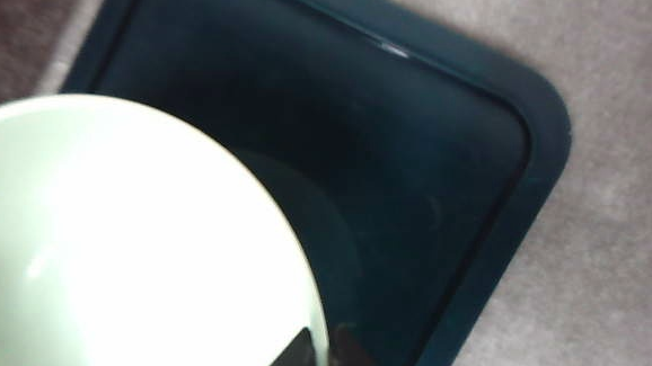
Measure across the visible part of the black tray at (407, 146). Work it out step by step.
Physical size ≈ 15.7 cm
Edges: (96, 21), (510, 258)
Size in the image = √((510 - 96)² + (258 - 21)²) = 477 px
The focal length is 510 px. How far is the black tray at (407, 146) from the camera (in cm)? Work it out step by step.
Distance = focal length × physical size / size in the image = 510 × 15.7 / 477 = 16.8 cm
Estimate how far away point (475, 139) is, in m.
0.160
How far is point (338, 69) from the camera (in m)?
0.166
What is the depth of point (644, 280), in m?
0.158
